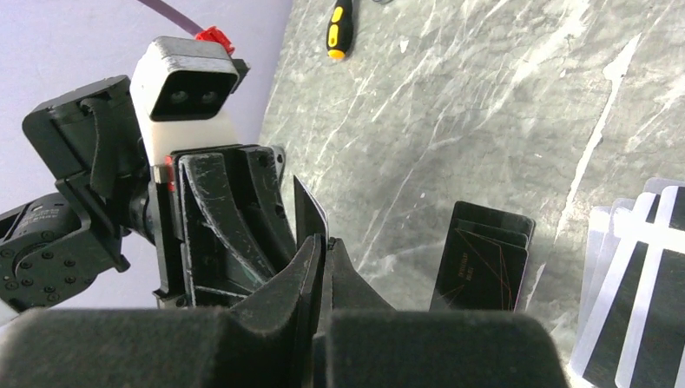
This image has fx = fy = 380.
pixel <180, 226> depth (from camera) (centimeters): 21.2
viewer distance to pixel <582, 348> (centimeters): 16.9
pixel <286, 246> camera depth (centimeters): 22.0
farther one between pixel <672, 48> and pixel <253, 171>: pixel <253, 171>
pixel <533, 381> depth estimate (centimeters): 2.9
